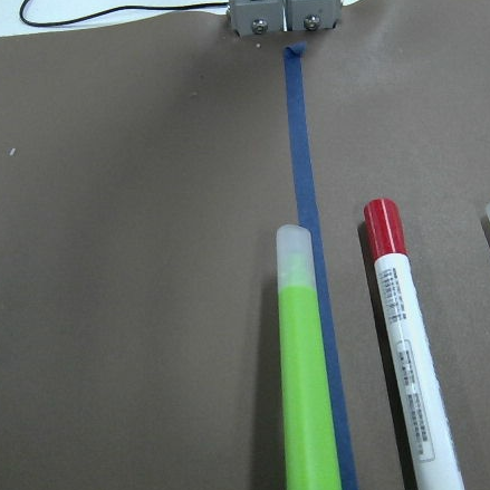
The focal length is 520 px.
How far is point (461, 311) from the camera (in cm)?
22.3
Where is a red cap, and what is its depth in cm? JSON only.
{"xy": [385, 232], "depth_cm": 23.3}
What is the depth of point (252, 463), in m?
0.194
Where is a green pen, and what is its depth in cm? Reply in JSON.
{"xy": [310, 450], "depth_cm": 15.5}
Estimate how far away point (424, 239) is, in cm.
24.5
